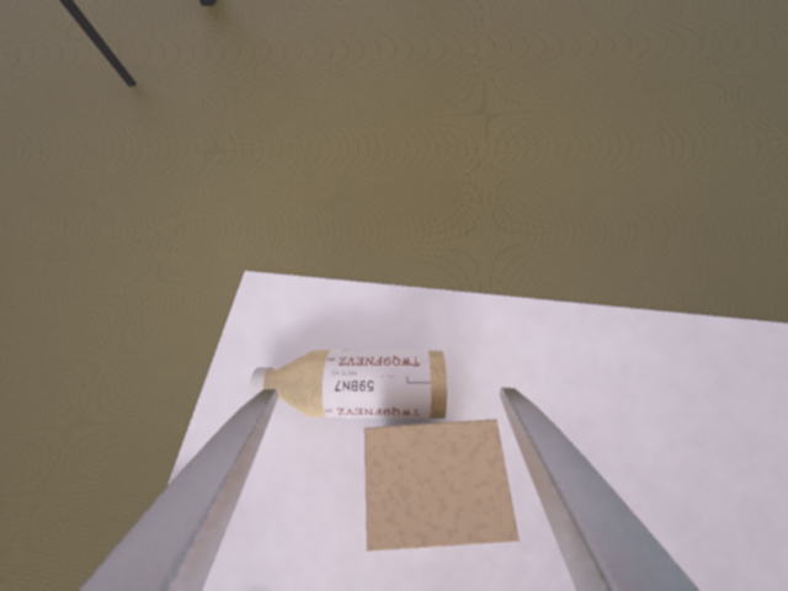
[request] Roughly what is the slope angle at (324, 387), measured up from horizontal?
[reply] ~15 degrees
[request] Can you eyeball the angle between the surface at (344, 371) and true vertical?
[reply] ~79 degrees
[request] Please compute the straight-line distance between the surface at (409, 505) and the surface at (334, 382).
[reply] ~147 mm
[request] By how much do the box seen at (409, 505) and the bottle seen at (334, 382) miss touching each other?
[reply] ~4 mm
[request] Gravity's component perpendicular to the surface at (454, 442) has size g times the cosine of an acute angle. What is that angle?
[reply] ~0 degrees
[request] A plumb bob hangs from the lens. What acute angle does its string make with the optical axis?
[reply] ~24 degrees
